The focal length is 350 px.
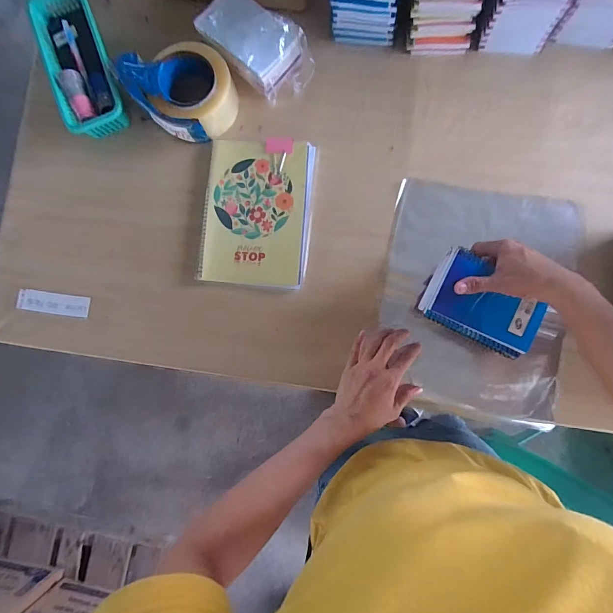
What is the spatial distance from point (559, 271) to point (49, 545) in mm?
1990

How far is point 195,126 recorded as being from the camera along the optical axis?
1.759ft

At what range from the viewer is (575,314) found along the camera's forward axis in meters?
0.364

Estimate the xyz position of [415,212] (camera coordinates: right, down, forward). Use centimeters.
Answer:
(16.6, -14.3, 53.1)

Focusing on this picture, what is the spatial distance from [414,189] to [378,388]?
1.002 ft

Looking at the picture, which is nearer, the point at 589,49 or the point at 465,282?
the point at 465,282

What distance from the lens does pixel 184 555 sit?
1.047 ft

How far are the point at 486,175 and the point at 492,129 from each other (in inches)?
2.91

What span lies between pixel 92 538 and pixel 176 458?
1.376 feet

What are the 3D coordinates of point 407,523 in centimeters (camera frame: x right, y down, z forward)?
(6.1, 12.9, 20.6)

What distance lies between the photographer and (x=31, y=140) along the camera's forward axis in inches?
23.50

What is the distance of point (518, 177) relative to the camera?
20.83 inches

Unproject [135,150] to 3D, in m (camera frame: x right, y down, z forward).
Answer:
(-0.278, -0.256, 0.596)

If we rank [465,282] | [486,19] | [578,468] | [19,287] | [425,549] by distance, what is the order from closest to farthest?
[425,549]
[465,282]
[486,19]
[19,287]
[578,468]

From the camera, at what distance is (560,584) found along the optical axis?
0.162 m

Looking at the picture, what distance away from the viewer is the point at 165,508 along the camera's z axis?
1.510 m

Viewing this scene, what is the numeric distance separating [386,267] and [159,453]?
147.1cm

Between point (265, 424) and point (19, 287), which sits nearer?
point (19, 287)

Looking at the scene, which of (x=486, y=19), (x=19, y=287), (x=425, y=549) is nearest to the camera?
(x=425, y=549)

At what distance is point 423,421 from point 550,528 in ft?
2.192

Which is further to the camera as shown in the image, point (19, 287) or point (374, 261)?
point (19, 287)

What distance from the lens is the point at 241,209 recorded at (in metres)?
0.556

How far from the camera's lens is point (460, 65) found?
0.552m
